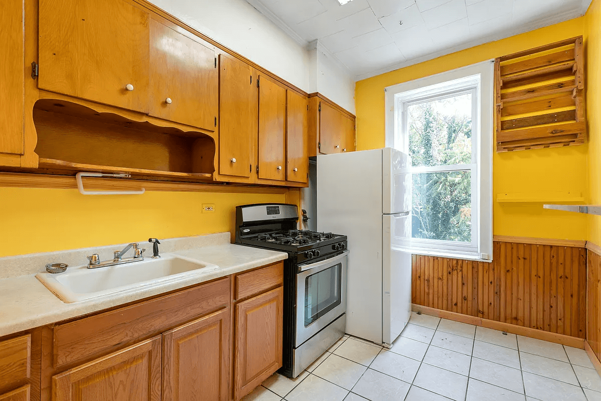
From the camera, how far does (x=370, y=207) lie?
2408 mm

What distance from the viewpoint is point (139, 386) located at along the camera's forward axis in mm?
1172

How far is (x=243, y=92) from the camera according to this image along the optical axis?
207 cm

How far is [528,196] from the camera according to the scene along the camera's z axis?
2473 mm

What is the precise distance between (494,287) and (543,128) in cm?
150

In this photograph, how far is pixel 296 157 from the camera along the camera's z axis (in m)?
2.64

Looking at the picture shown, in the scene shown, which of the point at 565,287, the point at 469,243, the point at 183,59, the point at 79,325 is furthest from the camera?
the point at 469,243

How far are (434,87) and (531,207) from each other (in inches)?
60.0

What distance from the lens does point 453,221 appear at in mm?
2922

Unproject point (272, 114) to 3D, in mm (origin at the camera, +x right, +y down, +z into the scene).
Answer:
(-241, -731, 2346)

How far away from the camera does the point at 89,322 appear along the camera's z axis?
40.2 inches

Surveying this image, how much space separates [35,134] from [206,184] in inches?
42.7

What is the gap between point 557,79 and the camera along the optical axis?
2.40 metres

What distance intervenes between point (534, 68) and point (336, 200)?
2117 mm

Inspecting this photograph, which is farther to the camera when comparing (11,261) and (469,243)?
(469,243)

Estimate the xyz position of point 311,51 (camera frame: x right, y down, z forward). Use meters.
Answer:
(0.12, -1.53, 2.83)

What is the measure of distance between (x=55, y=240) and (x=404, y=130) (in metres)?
3.27

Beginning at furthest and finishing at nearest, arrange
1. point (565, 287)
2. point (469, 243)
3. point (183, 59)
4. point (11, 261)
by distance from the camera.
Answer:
point (469, 243)
point (565, 287)
point (183, 59)
point (11, 261)

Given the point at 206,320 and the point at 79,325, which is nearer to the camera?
the point at 79,325

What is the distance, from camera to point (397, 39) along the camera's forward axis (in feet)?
8.87

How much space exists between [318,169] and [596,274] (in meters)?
2.33

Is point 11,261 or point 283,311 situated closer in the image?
point 11,261

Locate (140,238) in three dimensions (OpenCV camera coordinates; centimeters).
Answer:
(-103, 25, 178)
